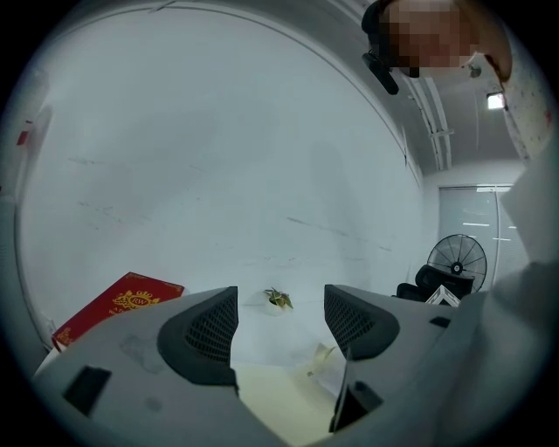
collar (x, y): Not in the image
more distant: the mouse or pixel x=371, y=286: Mouse not found
pixel of the small green plant: x=278, y=299
